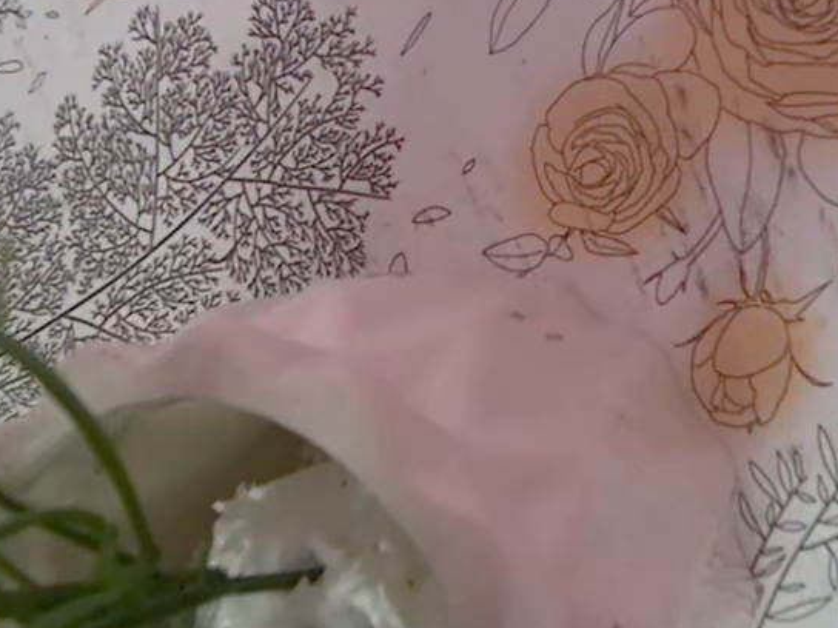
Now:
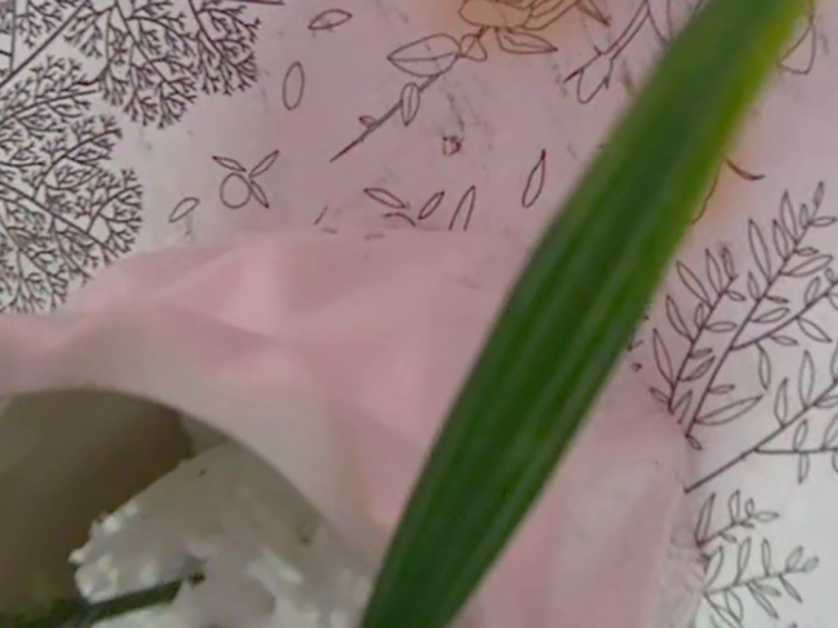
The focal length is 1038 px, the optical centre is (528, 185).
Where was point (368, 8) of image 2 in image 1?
[466, 206]
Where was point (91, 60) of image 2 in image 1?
[220, 241]
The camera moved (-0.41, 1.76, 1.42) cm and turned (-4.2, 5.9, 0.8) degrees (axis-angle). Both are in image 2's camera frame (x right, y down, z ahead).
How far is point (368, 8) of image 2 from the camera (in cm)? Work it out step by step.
In image 1: (466, 206)
Lens distortion: small, but non-square pixels can throw off triangulation
Depth by eye ≈ 17.2 cm
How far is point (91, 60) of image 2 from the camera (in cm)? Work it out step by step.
In image 1: (220, 241)
Lens distortion: small, but non-square pixels can throw off triangulation
Depth by eye ≈ 18.8 cm
